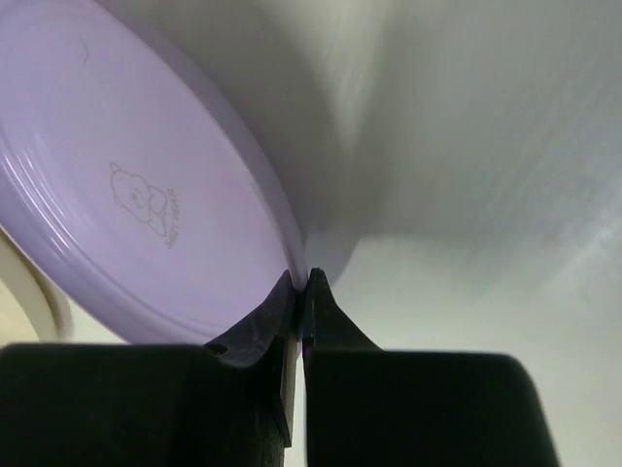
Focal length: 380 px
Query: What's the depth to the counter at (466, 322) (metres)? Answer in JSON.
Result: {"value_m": 0.159}
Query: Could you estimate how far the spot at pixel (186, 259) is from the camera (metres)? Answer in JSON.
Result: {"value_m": 0.187}
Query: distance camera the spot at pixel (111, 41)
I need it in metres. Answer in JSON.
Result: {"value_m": 0.130}
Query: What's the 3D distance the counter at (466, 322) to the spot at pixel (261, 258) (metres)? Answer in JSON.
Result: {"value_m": 0.090}
